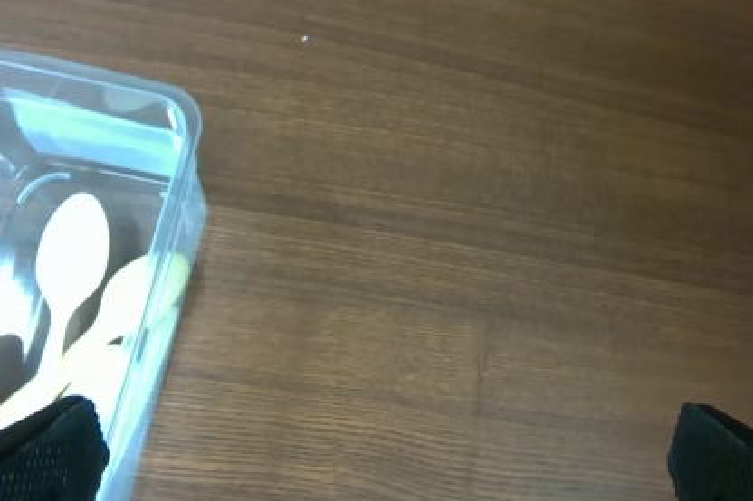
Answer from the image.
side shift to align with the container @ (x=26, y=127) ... 19.3 cm left
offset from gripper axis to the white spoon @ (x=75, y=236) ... 16.9 cm left, 7.1 cm down
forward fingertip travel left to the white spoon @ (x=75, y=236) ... 20.8 cm
